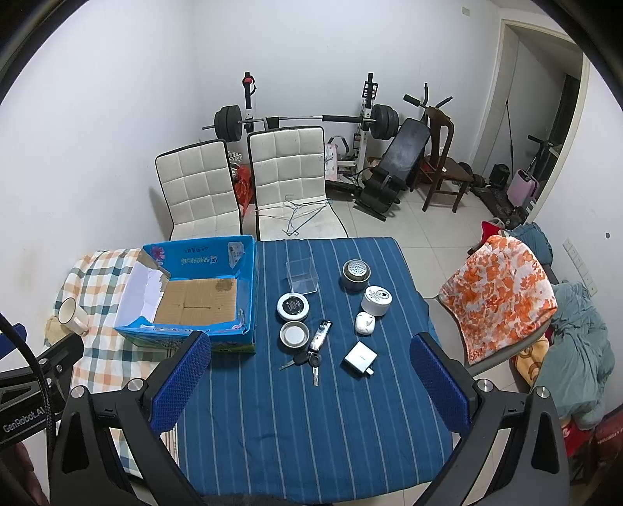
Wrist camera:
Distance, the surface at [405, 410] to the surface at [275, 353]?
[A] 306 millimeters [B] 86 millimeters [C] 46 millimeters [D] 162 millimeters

A

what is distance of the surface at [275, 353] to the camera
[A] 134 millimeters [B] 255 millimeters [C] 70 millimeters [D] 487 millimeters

D

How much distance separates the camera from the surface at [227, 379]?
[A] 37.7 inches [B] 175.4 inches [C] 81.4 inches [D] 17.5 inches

D

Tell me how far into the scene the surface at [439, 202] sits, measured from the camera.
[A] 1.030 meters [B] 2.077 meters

B

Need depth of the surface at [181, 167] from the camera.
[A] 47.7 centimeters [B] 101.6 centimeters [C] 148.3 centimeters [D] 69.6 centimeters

B

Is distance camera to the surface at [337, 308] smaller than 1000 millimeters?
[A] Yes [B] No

A

